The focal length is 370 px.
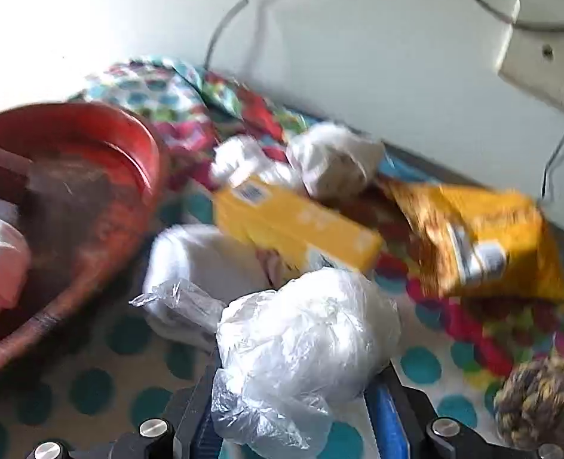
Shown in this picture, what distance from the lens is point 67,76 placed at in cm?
63.9

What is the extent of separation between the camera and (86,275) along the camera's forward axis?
15.6 cm

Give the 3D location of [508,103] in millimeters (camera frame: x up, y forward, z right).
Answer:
(133, 306, 225)

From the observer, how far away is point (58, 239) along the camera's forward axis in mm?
224

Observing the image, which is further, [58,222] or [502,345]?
[58,222]

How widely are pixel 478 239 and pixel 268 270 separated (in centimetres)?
14.6

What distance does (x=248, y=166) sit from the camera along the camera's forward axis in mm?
253

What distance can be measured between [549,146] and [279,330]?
36.1 centimetres

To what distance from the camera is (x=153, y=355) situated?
6.76 inches

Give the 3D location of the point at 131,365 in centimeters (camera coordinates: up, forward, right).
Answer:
(-6.7, 16.5, -7.7)

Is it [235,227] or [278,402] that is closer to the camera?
[278,402]

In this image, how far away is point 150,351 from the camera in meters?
0.17

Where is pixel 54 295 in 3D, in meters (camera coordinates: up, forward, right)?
(-0.036, 0.189, -0.137)

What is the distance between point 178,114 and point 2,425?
0.31 meters

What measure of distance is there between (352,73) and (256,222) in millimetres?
275

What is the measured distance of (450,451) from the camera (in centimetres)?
6.4

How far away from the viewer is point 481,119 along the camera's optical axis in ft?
1.09

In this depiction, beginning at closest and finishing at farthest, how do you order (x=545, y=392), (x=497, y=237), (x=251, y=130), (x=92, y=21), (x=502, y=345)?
1. (x=545, y=392)
2. (x=502, y=345)
3. (x=497, y=237)
4. (x=251, y=130)
5. (x=92, y=21)

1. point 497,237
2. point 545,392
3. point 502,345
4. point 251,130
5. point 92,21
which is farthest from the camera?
point 92,21

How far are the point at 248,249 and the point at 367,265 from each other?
0.06 meters

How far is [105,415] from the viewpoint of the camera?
5.63 inches

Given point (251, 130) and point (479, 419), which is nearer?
point (479, 419)

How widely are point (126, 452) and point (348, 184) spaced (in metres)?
0.25
